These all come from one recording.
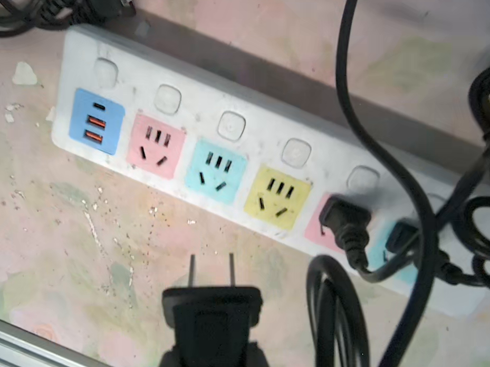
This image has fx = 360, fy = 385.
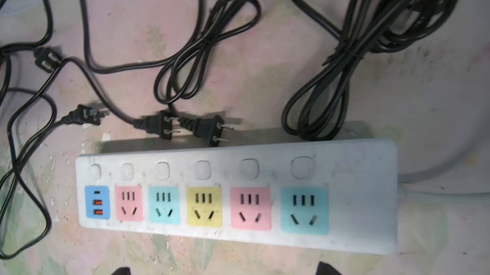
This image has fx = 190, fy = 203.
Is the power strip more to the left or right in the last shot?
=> right
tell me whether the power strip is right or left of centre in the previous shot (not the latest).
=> left
